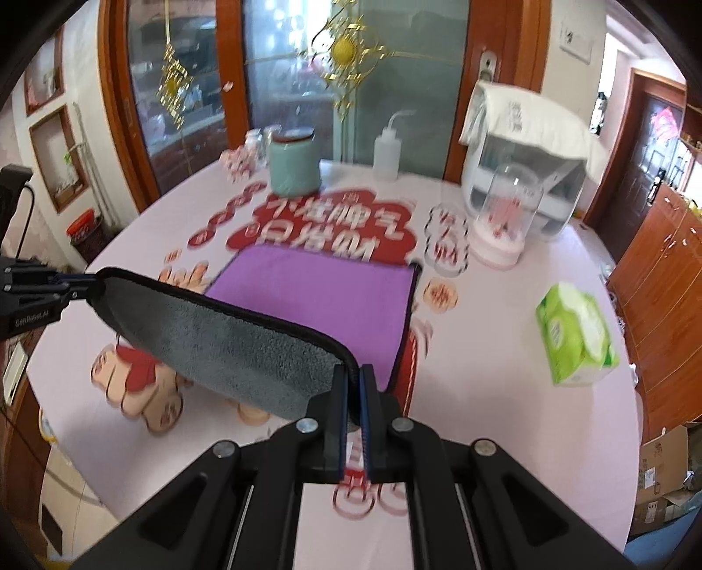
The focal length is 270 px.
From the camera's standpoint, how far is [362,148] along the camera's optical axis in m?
0.687

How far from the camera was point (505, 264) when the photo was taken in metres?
0.411

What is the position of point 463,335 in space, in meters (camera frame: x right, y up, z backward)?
(0.146, -0.045, -0.329)

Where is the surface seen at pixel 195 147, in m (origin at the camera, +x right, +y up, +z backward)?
(-0.995, 0.982, -1.286)

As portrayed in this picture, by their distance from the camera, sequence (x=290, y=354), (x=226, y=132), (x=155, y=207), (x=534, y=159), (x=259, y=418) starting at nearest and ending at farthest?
1. (x=290, y=354)
2. (x=259, y=418)
3. (x=534, y=159)
4. (x=155, y=207)
5. (x=226, y=132)

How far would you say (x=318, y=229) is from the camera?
46.3cm

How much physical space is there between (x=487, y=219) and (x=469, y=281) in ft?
0.391

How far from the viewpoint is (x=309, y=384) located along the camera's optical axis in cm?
13.2

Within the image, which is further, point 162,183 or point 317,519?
point 162,183

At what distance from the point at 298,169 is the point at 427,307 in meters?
0.367

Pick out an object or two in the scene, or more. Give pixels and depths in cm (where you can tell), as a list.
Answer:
- green tissue pack (574, 333): 25.4 cm
- glass dome (504, 210)
- white appliance (525, 162): 39.3 cm

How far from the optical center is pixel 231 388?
0.149 meters

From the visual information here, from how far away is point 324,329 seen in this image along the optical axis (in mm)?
326

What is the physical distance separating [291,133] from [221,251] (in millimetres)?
276

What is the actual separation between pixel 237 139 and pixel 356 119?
0.391 meters

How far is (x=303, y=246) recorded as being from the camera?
17.03 inches

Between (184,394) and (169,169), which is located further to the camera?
(169,169)

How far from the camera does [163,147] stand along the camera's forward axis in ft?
3.185
